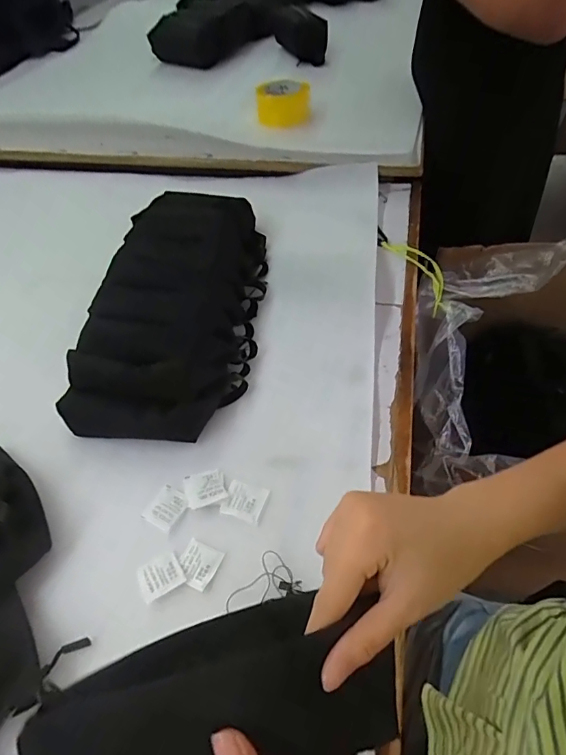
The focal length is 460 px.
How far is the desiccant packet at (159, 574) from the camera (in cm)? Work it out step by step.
Endpoints: (139, 587), (181, 565)
Actual size ≈ 4.5 cm
Size in pixels = √((181 - 139)² + (587 - 565)²) = 47 px
Depth = focal length · actual size / size in pixels = 460 · 4.5 / 47 = 44.0 cm
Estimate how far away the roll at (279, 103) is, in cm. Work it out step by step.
Endpoints: (256, 103), (310, 103)
Actual size ≈ 11.2 cm
Size in pixels = 310 - 256 = 54 px
Depth = focal length · actual size / size in pixels = 460 · 11.2 / 54 = 95.4 cm
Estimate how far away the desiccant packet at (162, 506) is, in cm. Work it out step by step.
Endpoints: (180, 491), (153, 526)
Actual size ≈ 4.7 cm
Size in pixels = √((180 - 153)² + (526 - 491)²) = 44 px
Depth = focal length · actual size / size in pixels = 460 · 4.7 / 44 = 49.1 cm
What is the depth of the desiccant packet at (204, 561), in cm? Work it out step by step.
Endpoints: (208, 545), (187, 585)
Actual size ≈ 4.3 cm
Size in pixels = √((208 - 187)² + (585 - 545)²) = 45 px
Depth = focal length · actual size / size in pixels = 460 · 4.3 / 45 = 44.0 cm
